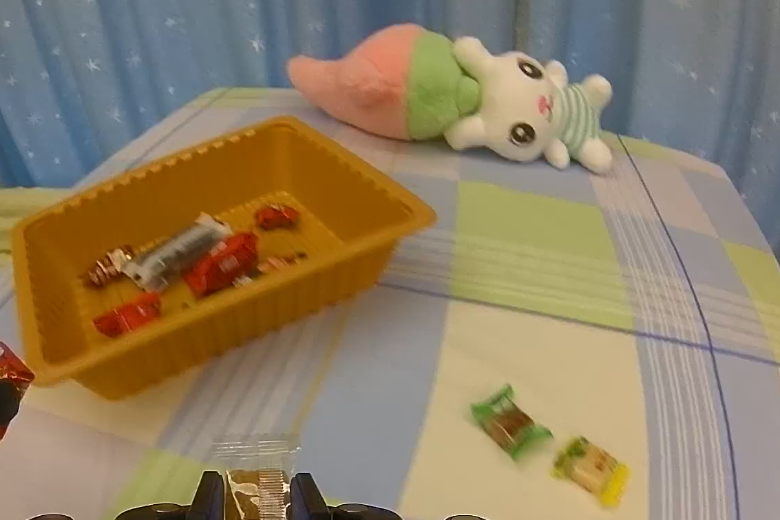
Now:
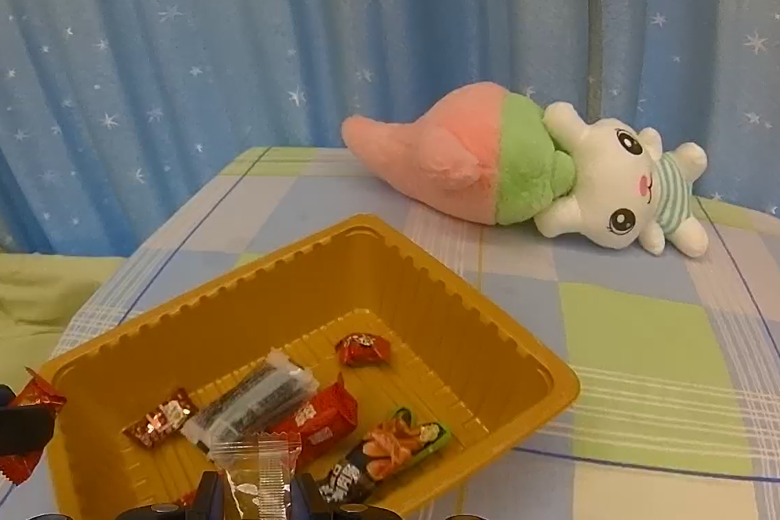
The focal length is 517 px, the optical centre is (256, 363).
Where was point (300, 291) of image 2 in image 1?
[228, 173]
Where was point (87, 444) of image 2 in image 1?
[46, 277]
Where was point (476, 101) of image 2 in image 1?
[395, 37]
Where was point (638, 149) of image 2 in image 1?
[538, 75]
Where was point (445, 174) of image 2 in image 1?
[361, 91]
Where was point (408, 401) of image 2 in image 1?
[307, 249]
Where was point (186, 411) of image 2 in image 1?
[128, 256]
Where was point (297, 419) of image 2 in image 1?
[211, 252]
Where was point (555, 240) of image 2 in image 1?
[463, 152]
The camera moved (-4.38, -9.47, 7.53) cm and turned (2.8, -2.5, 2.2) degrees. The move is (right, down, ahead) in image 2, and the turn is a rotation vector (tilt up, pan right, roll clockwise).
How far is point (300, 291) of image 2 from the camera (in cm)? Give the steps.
In image 1: (228, 173)
Lens distortion: too large to triangulate
Estimated depth ≈ 37.1 cm
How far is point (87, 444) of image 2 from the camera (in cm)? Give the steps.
In image 1: (46, 277)
Lens distortion: too large to triangulate
Estimated depth ≈ 31.7 cm
